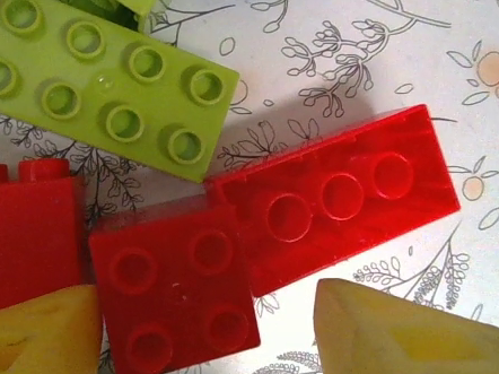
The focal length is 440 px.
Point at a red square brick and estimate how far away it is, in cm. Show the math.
Pixel: (174, 295)
Endpoints: (101, 310), (249, 277)
Apparent size = √((249 - 101)² + (310 - 277)²) = 152 px
Physical size ≈ 3.0 cm
Depth = focal length × physical size / apparent size = 440 × 3.0 / 152 = 8.7 cm
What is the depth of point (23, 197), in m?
0.09
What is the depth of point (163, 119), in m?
0.11
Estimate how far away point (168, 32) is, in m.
0.13
